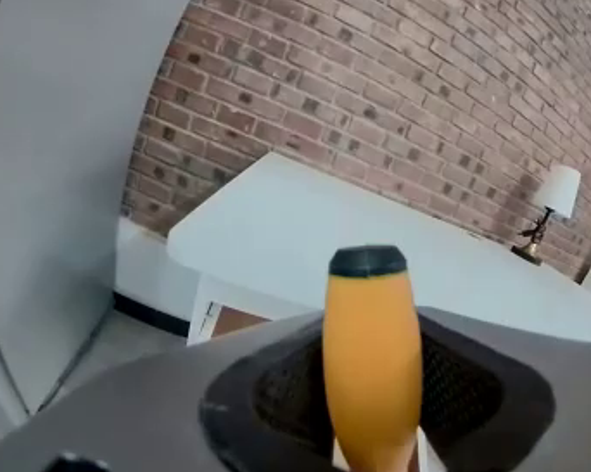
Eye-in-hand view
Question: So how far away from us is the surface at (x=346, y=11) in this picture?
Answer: approx. 22.6in

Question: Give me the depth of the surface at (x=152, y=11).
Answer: approx. 17.5in

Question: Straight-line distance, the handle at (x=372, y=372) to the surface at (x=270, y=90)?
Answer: approx. 30.1in

